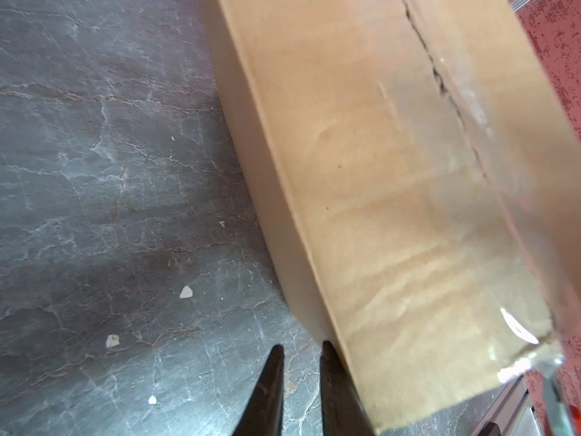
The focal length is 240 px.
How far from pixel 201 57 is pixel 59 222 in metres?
0.191

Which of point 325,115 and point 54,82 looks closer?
point 325,115

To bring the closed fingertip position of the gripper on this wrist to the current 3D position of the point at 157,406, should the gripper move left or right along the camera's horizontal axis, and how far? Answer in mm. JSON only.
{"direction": "left", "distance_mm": 89}

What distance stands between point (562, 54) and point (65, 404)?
0.852m

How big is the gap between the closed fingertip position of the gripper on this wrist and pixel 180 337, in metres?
0.122

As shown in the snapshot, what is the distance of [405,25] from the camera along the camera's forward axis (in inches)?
3.36

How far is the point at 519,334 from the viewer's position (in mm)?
77

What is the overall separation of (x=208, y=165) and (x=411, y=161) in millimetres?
190

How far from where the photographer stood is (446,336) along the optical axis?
0.249 feet

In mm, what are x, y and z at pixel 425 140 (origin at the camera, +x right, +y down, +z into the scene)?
(46, -25, 81)

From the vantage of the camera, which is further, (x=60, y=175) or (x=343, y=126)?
(x=60, y=175)

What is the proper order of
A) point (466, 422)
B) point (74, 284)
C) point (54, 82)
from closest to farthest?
point (74, 284)
point (54, 82)
point (466, 422)

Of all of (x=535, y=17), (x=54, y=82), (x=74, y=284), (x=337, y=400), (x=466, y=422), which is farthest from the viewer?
(x=535, y=17)

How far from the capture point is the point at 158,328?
0.174 metres

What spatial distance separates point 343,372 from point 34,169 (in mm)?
209

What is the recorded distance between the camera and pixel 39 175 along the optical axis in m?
0.163

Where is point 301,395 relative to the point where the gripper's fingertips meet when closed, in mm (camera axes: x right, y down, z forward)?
(6, 96, 123)

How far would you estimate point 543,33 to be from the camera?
1.601 ft

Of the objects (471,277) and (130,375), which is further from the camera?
(130,375)

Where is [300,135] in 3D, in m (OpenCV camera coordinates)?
(0.003, -0.024, 0.076)

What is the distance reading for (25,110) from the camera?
0.168 meters

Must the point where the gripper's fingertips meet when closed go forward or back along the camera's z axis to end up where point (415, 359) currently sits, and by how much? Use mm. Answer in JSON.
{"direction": "back", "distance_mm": 19}

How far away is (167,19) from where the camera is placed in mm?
247

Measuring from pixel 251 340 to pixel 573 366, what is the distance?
25.49 inches

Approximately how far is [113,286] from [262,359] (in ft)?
0.398

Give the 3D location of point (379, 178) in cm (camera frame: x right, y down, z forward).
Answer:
(2.9, -1.2, 7.8)

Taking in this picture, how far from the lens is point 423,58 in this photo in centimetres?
8.4
